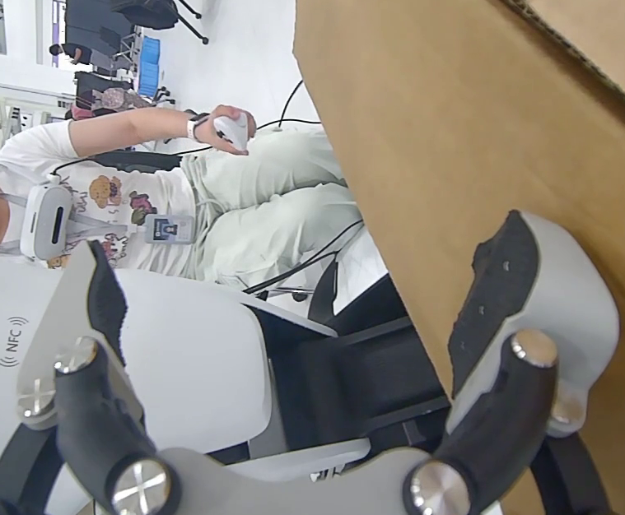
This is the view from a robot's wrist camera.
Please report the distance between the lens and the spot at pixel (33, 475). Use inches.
2.9
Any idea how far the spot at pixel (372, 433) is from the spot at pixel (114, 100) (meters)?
3.506
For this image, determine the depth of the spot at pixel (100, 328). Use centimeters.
9.0
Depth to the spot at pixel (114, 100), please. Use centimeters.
319.2
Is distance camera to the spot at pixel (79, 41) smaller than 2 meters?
No
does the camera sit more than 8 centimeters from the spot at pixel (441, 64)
Yes
